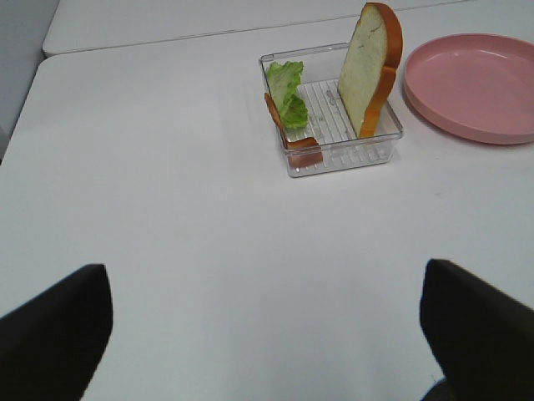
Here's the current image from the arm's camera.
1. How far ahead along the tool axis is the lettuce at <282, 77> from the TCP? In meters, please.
around 0.428 m
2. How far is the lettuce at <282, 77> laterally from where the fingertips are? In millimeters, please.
right 27 mm
